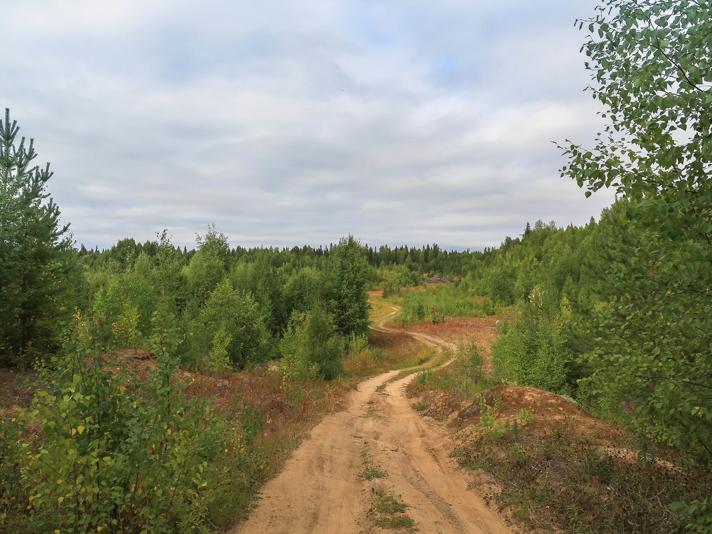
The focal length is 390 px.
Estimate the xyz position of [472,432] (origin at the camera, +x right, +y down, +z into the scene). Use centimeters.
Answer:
(334, 476, 1115)

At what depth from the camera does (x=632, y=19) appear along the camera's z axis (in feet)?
12.9

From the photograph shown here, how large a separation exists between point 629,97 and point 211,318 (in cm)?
2159

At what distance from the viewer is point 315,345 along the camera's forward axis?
20.4m

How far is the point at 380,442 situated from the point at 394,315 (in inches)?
1946

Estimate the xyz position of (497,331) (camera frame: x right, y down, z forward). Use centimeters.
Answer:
(826, 376, 2262)

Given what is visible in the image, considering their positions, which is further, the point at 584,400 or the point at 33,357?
the point at 584,400

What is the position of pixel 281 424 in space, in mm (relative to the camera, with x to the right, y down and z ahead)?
(-2276, 4862, 11950)

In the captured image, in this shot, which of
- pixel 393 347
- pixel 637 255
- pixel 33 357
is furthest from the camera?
pixel 393 347

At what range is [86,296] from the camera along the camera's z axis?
2436cm

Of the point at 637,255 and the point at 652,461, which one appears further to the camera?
the point at 652,461

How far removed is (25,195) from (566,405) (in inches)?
840

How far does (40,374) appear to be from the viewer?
514 cm

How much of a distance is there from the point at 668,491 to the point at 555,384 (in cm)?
991

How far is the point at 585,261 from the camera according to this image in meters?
35.5

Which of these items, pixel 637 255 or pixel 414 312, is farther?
pixel 414 312

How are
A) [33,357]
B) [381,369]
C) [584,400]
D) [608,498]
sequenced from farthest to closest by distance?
[381,369], [584,400], [33,357], [608,498]

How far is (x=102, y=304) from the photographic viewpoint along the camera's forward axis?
856 inches

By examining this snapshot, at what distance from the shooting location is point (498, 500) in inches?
299

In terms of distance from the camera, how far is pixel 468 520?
7.00 m

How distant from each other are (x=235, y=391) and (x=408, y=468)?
7.02 metres

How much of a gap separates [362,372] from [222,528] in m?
19.3

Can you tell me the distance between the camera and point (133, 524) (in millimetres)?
5367
